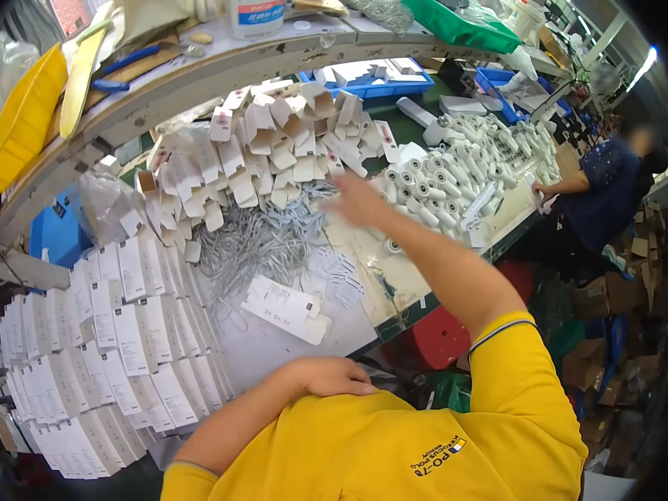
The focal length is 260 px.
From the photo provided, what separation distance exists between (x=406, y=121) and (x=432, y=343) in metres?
0.880

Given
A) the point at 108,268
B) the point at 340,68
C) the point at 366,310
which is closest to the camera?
the point at 108,268

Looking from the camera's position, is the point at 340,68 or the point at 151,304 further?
the point at 340,68

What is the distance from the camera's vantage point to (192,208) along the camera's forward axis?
0.504 metres

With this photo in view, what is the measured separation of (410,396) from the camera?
42.9 cm

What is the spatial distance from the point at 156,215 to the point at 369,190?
460mm

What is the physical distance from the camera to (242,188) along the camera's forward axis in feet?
1.813

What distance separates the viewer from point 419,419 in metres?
0.244

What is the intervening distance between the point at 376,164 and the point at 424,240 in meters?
0.500

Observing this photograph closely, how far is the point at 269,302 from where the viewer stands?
0.572 metres

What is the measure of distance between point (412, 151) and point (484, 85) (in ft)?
2.863

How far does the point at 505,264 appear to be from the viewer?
3.497 ft

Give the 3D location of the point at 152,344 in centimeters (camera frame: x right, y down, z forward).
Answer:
(-31.3, 16.6, 34.1)

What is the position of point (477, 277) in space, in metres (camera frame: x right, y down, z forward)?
(0.191, 0.035, 0.302)

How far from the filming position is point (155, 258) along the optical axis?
0.421 m

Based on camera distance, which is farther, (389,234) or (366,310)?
(366,310)

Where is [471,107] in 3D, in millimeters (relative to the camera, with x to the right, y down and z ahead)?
(654, -660, 932)

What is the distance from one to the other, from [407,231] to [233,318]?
48.0 cm

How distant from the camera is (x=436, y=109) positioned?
918mm

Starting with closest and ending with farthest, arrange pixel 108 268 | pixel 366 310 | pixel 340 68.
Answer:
pixel 108 268
pixel 366 310
pixel 340 68

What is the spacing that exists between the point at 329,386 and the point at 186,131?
751 mm

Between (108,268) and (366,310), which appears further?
(366,310)

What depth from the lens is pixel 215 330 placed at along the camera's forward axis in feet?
1.928
